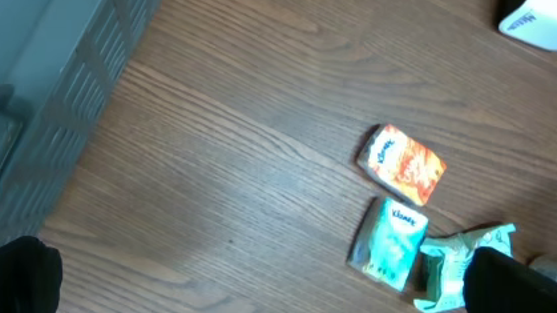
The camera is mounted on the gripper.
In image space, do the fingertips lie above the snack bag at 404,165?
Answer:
no
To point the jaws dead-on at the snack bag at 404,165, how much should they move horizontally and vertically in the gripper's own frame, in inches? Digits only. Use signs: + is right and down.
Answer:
(5.6, 6.3)
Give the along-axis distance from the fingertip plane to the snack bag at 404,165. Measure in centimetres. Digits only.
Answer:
28.5
